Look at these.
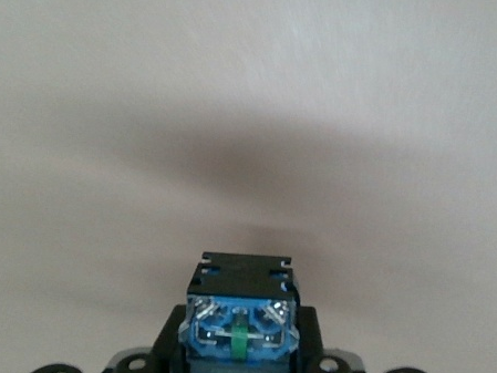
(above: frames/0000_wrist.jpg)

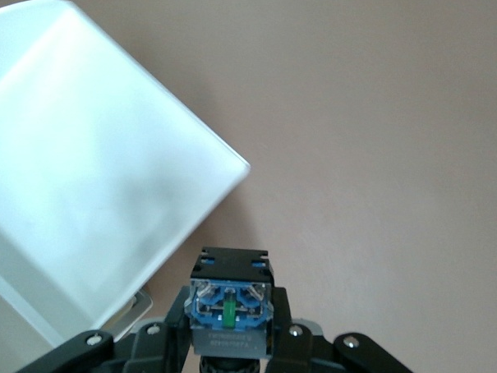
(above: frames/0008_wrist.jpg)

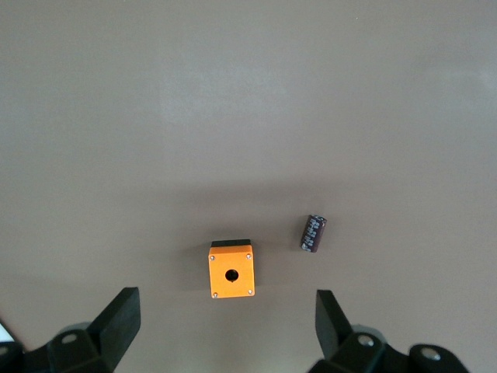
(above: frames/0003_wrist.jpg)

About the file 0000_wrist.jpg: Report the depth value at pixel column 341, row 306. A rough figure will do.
238 mm
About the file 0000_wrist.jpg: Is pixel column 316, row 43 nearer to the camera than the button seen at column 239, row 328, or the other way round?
the button seen at column 239, row 328
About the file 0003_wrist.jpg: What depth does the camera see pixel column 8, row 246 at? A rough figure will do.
529 mm
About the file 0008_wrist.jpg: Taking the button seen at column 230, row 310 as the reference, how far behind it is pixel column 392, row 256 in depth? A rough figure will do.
246 mm
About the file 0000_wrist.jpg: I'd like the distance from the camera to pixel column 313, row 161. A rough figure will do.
223 mm
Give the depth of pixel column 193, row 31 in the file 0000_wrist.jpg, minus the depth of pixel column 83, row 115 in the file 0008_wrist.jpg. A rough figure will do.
-119 mm
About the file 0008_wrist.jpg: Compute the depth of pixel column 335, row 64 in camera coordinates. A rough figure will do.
393 mm
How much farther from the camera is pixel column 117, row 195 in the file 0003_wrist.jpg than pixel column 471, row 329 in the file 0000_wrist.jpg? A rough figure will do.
288 mm
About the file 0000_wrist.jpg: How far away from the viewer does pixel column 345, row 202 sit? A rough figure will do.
226 mm
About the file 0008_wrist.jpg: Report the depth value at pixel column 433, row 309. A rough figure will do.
368 mm
